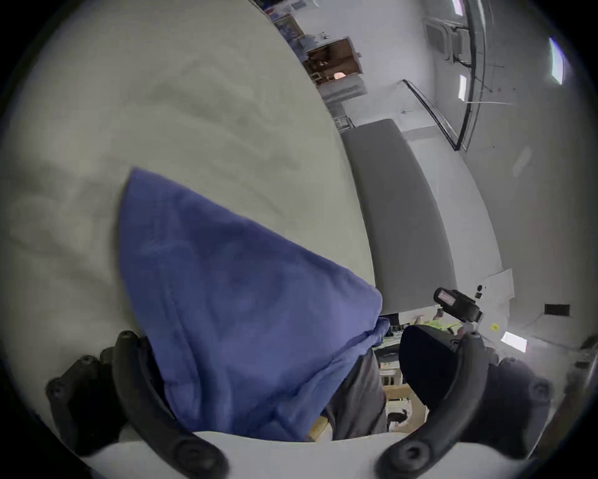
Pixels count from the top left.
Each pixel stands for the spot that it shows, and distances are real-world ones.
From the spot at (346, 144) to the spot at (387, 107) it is 7.8 meters.
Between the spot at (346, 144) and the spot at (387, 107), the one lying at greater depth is the spot at (387, 107).
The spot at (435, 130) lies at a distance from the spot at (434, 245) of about 8.6 meters.
